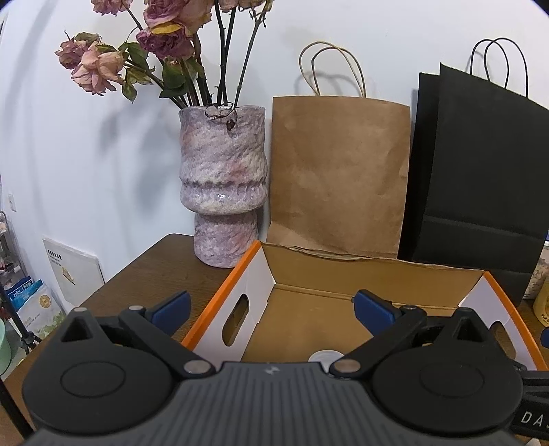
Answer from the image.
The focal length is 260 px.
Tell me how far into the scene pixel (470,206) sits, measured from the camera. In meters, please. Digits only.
0.262
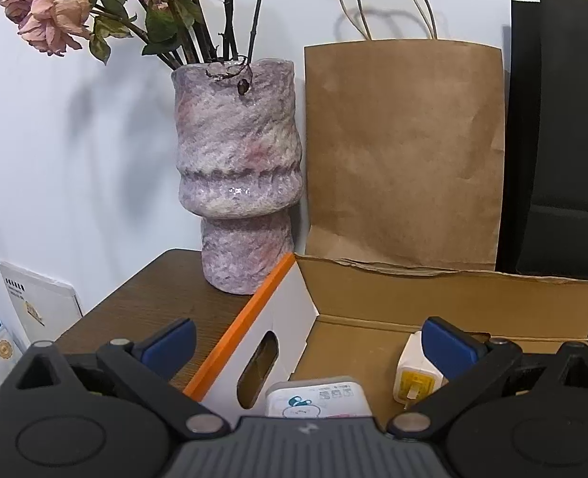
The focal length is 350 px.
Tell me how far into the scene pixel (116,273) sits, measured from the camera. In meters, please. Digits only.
0.610
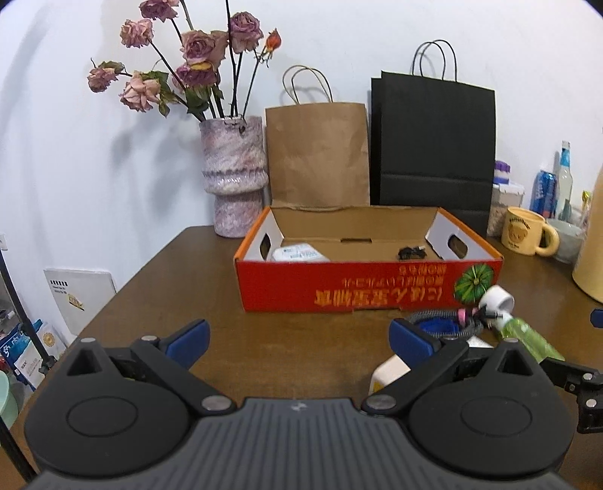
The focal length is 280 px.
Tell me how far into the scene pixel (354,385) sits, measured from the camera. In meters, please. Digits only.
0.226
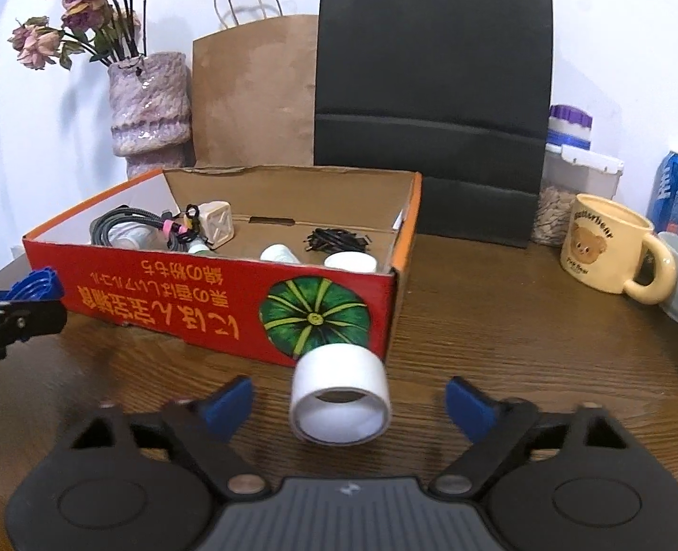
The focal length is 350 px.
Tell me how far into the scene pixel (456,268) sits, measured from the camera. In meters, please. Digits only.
0.316
